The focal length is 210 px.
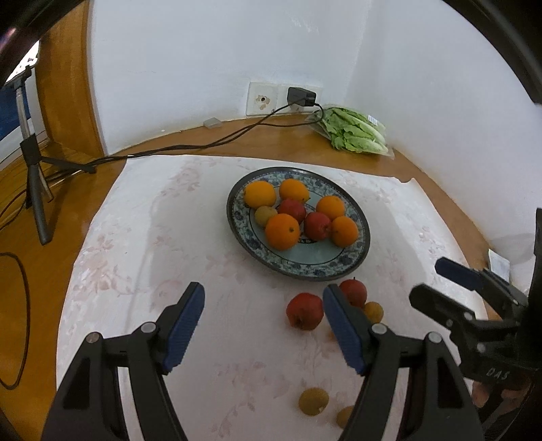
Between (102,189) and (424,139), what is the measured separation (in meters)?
0.798

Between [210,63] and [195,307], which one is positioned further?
[210,63]

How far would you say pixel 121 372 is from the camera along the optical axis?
111 millimetres

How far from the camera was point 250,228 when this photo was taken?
22.3 centimetres

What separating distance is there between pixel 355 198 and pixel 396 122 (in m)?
0.452

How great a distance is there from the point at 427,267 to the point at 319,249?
187 millimetres

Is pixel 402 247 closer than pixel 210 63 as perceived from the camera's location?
Yes

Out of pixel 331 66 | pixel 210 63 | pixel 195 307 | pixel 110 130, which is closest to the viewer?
pixel 195 307

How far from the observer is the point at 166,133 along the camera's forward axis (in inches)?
14.18

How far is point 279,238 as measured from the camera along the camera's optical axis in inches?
7.69

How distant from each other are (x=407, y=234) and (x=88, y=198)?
0.498 meters

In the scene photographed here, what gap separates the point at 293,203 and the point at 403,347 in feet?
0.590

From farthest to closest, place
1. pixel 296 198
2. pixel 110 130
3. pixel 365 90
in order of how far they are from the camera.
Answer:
pixel 365 90, pixel 110 130, pixel 296 198

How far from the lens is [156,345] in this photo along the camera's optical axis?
6.5 cm

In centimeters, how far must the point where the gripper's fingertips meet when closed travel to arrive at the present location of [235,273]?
6.8

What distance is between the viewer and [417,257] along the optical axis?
245 mm

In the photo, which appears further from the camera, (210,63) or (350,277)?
(210,63)

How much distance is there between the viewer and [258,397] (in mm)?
125

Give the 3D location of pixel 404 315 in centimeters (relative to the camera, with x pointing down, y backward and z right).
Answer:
(9.8, -18.7, 16.6)

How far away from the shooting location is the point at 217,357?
14.2 centimetres

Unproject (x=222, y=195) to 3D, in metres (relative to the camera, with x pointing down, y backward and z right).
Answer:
(-0.045, -0.259, -0.052)

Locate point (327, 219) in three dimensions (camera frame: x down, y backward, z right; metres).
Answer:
(-0.012, -0.215, 0.069)

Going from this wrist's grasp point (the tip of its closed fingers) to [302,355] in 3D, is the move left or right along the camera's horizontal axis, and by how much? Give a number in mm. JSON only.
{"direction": "right", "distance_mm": 34}

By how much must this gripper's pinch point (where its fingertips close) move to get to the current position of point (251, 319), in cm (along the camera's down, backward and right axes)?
(4.1, -3.8, -1.0)

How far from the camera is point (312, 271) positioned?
197 millimetres

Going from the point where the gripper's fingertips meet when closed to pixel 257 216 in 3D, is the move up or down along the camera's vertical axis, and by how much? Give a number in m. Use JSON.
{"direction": "up", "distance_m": 0.050}

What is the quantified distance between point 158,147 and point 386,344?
412 mm
